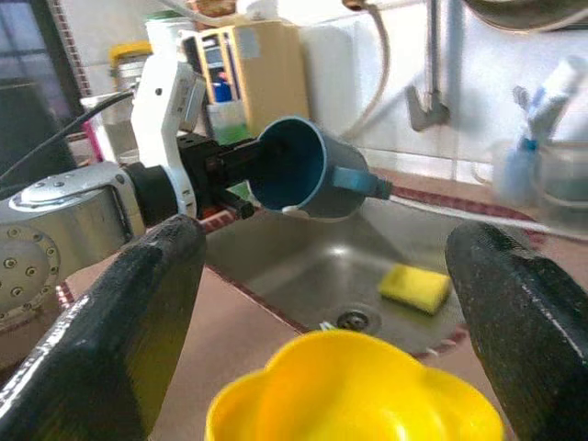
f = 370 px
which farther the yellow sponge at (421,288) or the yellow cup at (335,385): The yellow sponge
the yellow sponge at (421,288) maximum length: 3.9 inches
